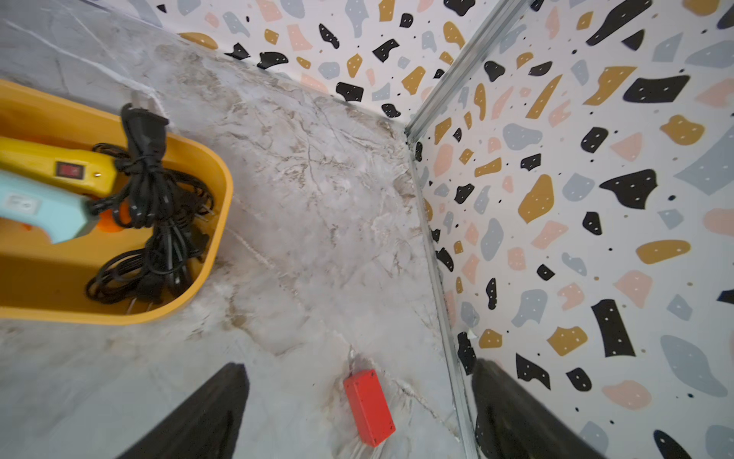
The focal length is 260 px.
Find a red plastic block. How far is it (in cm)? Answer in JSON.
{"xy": [373, 418], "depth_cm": 25.8}
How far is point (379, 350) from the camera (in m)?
0.32
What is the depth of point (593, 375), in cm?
27.3
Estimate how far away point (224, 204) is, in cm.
24.6
